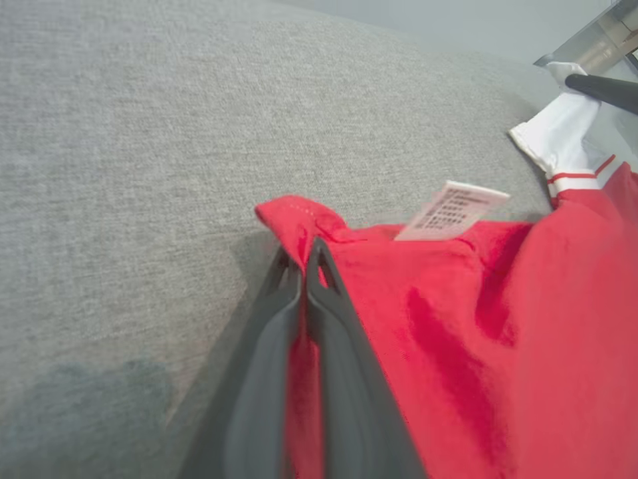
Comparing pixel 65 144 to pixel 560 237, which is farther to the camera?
pixel 560 237

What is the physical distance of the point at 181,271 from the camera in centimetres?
10.3

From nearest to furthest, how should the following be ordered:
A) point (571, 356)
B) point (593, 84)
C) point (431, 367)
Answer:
1. point (431, 367)
2. point (571, 356)
3. point (593, 84)

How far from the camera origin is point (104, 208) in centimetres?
9.8

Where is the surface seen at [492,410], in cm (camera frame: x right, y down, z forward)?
(6.2, 6.1, 12.0)

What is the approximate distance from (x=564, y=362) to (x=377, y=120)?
15.2 cm

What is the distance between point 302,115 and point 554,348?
0.535 ft

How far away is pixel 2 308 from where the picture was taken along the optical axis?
77mm

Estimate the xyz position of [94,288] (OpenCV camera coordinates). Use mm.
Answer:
(-65, 14, 89)

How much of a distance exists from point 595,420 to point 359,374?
15.6cm

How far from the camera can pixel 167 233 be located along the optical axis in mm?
105

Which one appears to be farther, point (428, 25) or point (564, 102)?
point (428, 25)

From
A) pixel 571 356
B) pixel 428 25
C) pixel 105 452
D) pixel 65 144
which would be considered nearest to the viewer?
pixel 105 452

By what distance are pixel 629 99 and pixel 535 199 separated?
0.09 metres

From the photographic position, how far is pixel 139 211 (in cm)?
10.3

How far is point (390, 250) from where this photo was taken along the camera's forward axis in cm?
13.7

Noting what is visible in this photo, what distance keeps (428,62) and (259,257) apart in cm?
22.9

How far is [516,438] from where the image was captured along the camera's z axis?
4.73 inches

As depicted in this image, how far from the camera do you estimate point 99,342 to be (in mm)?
85

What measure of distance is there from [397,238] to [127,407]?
11.2cm

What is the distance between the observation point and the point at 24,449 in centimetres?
7.0

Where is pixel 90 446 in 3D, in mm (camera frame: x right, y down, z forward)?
(-58, 53, 77)

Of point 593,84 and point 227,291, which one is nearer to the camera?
point 227,291
